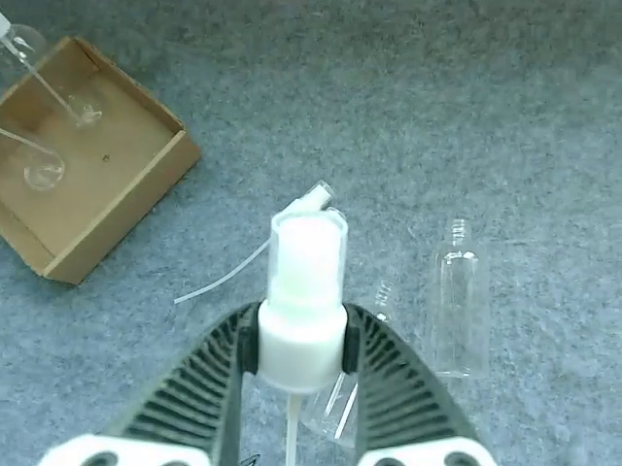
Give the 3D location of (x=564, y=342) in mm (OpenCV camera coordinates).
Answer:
(170, 76, 309)

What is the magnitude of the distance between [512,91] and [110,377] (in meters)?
0.392

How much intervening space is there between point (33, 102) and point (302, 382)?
1.303 feet

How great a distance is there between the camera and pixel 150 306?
1.139 feet

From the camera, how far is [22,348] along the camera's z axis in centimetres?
34.9

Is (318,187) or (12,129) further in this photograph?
(12,129)

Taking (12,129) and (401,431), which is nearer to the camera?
(401,431)

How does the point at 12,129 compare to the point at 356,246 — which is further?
the point at 12,129

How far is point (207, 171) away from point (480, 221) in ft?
0.743

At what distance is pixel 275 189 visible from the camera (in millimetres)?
362

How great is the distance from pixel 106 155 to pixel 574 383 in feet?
1.342

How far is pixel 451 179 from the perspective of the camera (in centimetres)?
34.8

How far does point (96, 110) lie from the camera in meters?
0.396

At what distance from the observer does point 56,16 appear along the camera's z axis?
0.434 m

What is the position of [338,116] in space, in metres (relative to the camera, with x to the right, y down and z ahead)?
(0.014, -0.100, 0.373)

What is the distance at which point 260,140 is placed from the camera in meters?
0.375

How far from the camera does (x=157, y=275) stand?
35.3 cm

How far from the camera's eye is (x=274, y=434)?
0.313m

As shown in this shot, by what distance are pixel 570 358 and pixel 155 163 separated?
1.085ft

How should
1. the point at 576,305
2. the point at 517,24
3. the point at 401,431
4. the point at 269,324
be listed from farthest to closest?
the point at 517,24 → the point at 576,305 → the point at 269,324 → the point at 401,431

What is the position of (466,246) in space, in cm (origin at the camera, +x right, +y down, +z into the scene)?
(11.0, 0.9, 33.3)

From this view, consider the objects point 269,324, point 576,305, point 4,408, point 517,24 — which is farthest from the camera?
point 517,24

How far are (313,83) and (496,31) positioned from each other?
163 millimetres
